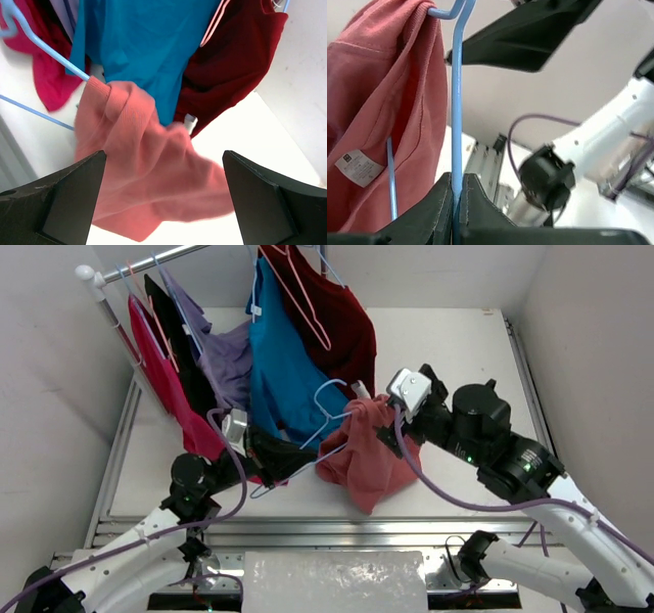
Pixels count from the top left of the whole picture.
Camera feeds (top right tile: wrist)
[request] depth from camera for the spot at pixel (636, 185)
[meters] Format: JSON
[reply] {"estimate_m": 0.980}
[request] depth from camera for the spot at pixel (472, 147)
[meters] Format: JSON
[reply] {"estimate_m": 0.753}
[request] depth from camera for the spot at pixel (495, 63)
[meters] Format: JSON
[reply] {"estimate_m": 0.249}
[request] depth from camera for the spot at pixel (508, 183)
[meters] Format: JSON
[reply] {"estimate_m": 0.692}
[request] depth from camera for the spot at pixel (514, 208)
[meters] Format: JSON
[reply] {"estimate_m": 0.558}
[request] depth from camera for the spot at pixel (539, 127)
[meters] Format: JSON
[reply] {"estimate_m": 0.843}
[request] What is the distance between the camera and the spot at pixel (570, 217) (meters)? Format: JSON
[reply] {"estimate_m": 0.679}
